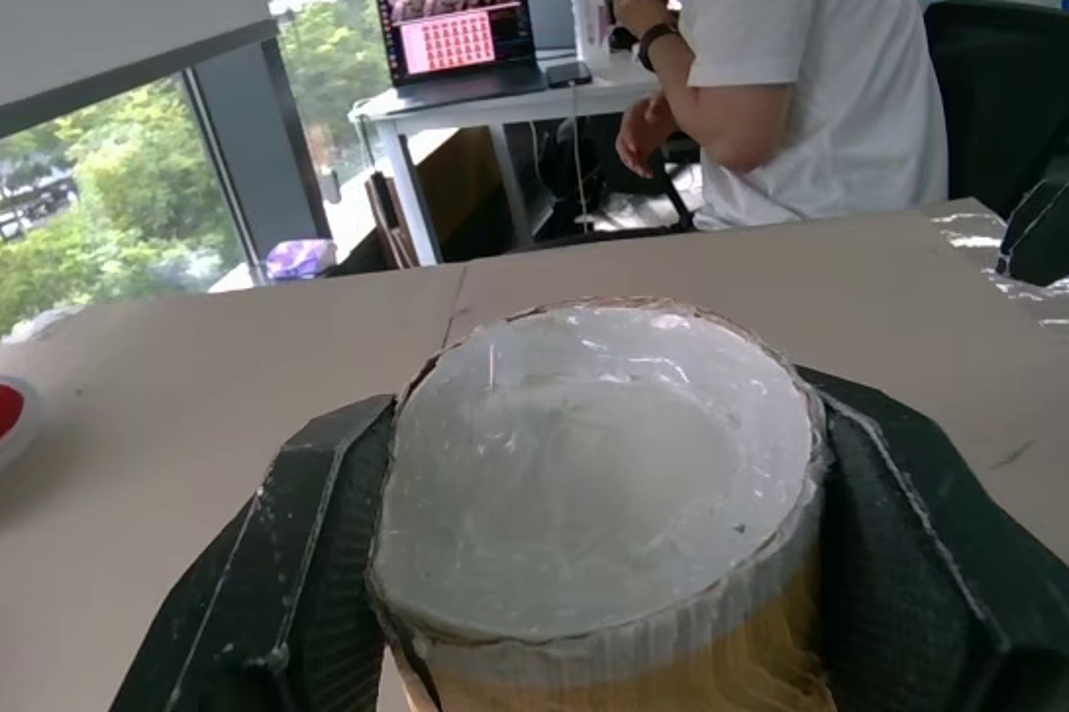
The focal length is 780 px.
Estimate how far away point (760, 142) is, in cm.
89.0
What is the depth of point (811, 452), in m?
0.076
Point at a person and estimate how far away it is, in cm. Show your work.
Position in the image: (767, 55)
Opposite edges: (652, 64), (924, 30)
Span in the image = √((924 − 652)² + (64 − 30)²) = 274 px
Physical span ≈ 30.2 cm
Distance from the camera = focal length × physical span ÷ span in the image = 780 × 30.2 ÷ 274 = 86.0 cm
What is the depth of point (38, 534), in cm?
40.8
